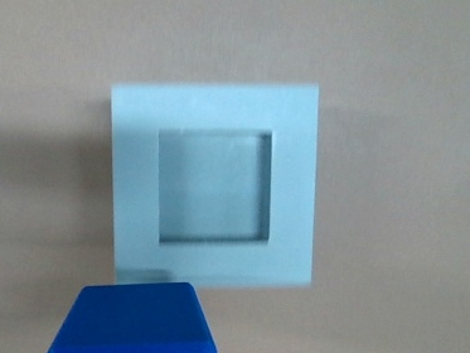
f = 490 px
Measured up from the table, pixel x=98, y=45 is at 0.0 inches.
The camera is 11.4 inches above the table.
